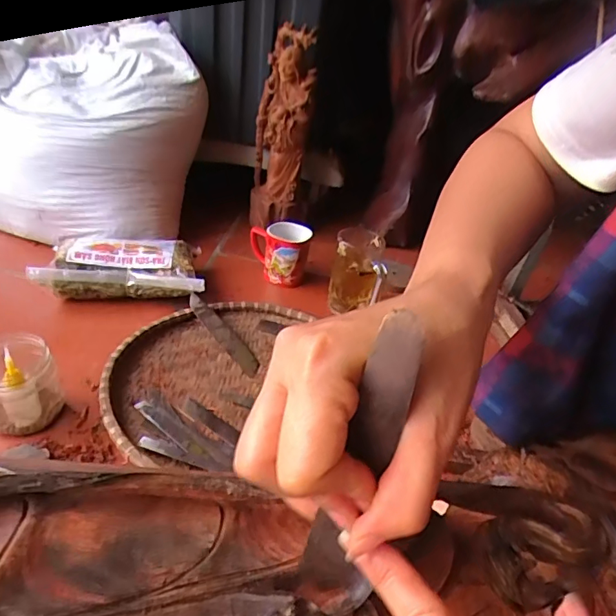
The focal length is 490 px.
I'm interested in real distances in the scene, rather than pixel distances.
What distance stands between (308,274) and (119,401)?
453 mm

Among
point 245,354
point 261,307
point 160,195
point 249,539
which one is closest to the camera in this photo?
point 249,539

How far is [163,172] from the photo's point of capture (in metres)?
0.920

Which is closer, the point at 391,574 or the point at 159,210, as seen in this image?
the point at 391,574

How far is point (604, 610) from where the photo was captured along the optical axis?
240mm

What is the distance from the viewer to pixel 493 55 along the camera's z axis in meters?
0.834

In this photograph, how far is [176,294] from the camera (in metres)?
0.747

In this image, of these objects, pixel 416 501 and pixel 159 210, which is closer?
pixel 416 501

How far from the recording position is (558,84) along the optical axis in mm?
297

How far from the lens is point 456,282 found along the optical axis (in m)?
0.219

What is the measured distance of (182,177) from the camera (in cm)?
96.7

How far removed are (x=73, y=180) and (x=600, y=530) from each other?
0.843 meters

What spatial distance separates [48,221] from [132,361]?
1.246ft

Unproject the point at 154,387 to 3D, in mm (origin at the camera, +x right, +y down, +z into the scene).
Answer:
(-186, 96, 595)

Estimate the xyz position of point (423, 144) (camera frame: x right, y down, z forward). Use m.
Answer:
(0.220, -0.311, 0.938)

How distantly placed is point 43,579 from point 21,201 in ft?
2.604

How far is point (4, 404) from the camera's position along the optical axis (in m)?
0.494

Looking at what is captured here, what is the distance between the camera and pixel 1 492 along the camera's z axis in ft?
0.663

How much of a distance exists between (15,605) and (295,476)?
0.120 metres

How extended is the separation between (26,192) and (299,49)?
0.517m

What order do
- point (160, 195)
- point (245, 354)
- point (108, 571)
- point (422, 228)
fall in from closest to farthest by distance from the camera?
point (108, 571)
point (245, 354)
point (160, 195)
point (422, 228)

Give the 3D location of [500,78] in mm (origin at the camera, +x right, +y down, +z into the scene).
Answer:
(331, -395, 847)

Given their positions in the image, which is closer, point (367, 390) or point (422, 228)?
point (367, 390)
